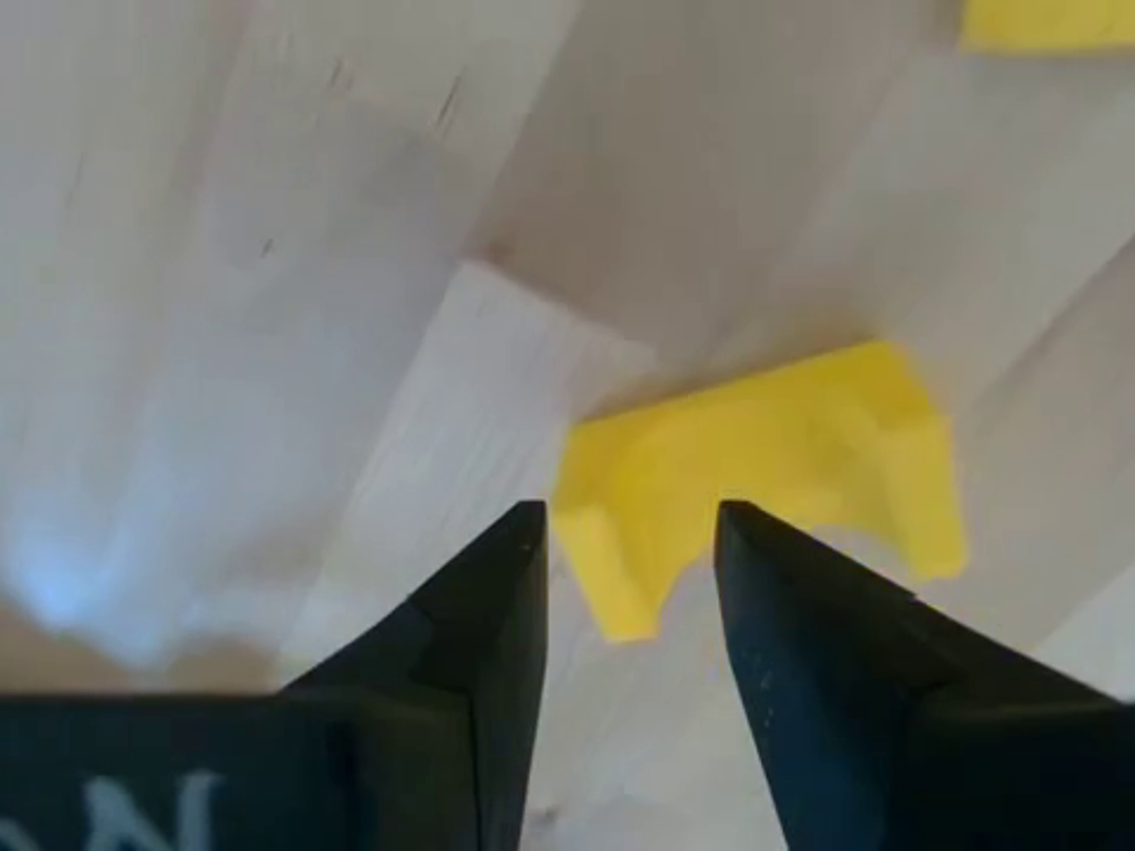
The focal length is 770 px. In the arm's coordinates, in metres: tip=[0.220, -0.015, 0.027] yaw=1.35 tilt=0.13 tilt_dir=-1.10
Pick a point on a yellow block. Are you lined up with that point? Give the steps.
Yellow block: at (762, 483)
Where the gripper would land: (621, 450)
Error right in the image ≈ 0.026 m
Error up in the image ≈ -0.005 m
Image right, in the arm's axes = (cos(yaw), sin(yaw)) = (cos(1.35), sin(1.35)) = (0.219, 0.976)
Image up, in the arm's axes = (-sin(yaw), cos(yaw)) = (-0.976, 0.219)
Move = error right × image right + error up × image up = 0.026 × (0.219, 0.976) + (-0.005) × (-0.976, 0.219) = (0.011, 0.024) m
Goal = tip + move = (0.220, -0.015) + (0.011, 0.024) = (0.231, 0.009) m
Length of the move = √(0.011² + 0.024²) = 0.026 m
Lined up (within 0.02 m)? 0.026 ≥ 0.02, so no
